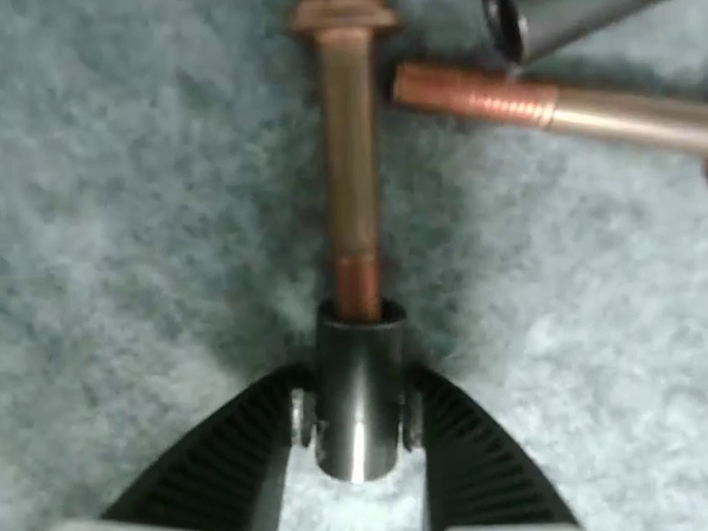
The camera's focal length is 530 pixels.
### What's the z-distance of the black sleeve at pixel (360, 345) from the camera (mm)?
102 millimeters.

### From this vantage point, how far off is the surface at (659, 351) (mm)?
128 millimeters.

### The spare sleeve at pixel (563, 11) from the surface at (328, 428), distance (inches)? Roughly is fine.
3 inches.

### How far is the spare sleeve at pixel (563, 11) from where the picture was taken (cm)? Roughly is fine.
9 centimeters.

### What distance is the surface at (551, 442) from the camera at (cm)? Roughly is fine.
14 centimeters.

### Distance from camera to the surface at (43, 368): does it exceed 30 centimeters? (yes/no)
No.

